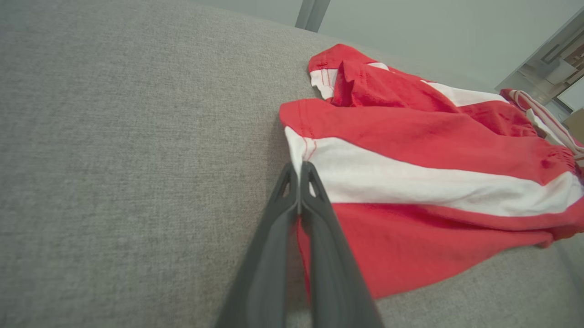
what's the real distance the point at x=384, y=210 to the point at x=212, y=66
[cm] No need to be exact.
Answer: 16 cm
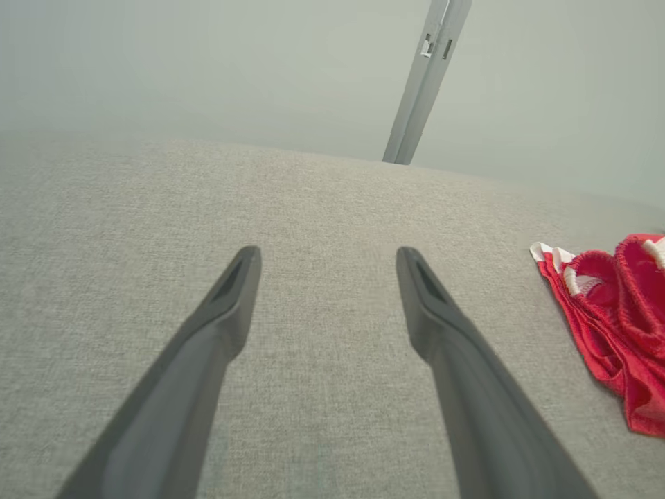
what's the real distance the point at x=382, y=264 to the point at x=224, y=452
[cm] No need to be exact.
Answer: 16 cm
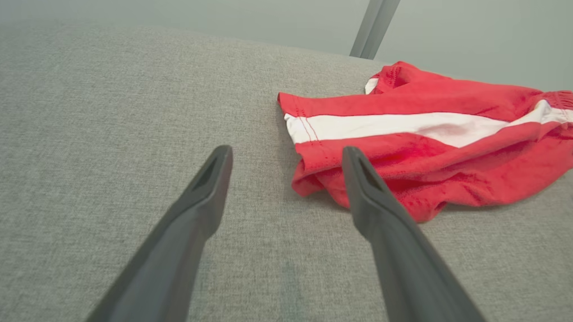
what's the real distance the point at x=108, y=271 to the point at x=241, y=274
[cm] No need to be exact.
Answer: 6 cm
